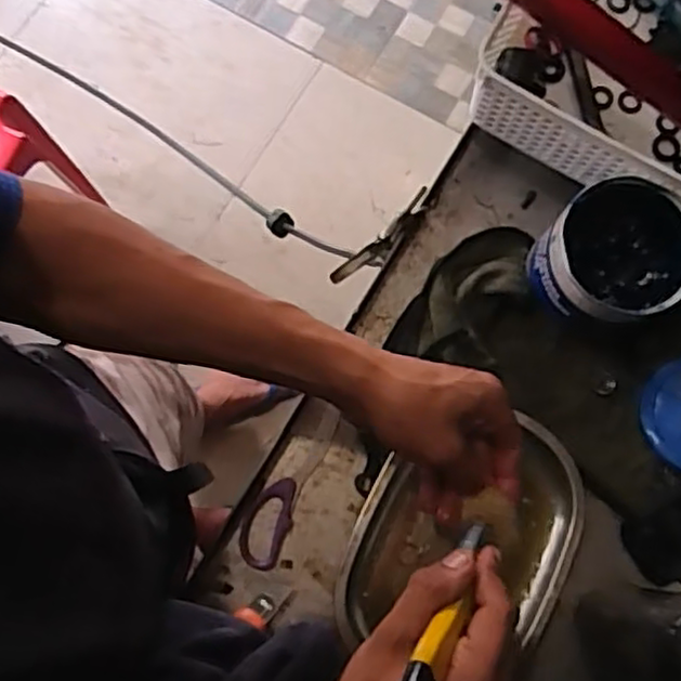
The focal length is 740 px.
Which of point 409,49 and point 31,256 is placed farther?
point 409,49

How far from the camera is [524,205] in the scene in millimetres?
633

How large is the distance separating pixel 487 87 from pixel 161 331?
0.989 feet

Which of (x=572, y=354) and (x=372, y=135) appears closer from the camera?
(x=572, y=354)

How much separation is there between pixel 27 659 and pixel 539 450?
1.290ft

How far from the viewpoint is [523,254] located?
0.61 m

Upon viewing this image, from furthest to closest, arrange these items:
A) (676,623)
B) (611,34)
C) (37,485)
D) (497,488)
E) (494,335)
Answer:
(494,335)
(611,34)
(497,488)
(676,623)
(37,485)

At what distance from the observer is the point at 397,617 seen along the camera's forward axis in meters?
0.40

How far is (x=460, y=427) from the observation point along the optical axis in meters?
0.46

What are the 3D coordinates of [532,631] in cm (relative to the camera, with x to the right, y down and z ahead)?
(14.5, 22.0, 54.6)

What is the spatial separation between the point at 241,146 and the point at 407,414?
4.184 ft

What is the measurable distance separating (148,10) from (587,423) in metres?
1.49

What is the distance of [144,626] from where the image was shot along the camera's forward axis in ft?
1.46

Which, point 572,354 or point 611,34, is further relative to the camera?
point 572,354

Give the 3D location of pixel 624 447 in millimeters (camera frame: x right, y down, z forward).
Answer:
(223, 85, 575)

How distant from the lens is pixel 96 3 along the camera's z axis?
5.556 feet

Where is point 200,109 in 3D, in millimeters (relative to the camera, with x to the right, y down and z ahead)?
(-299, -493, 1634)

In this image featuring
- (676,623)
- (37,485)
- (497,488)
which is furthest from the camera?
(497,488)

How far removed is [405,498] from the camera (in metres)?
0.59

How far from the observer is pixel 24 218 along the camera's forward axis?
40.9cm

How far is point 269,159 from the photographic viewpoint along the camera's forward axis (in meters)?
1.60

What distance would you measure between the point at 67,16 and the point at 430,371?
5.156ft

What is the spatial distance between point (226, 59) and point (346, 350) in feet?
4.52
